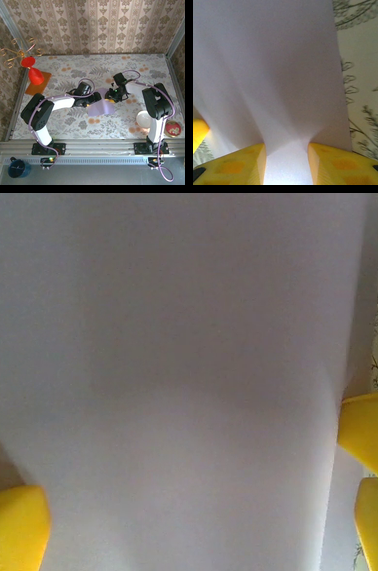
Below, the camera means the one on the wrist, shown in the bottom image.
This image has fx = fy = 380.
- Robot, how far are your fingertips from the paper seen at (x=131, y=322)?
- I estimate 49 millimeters.
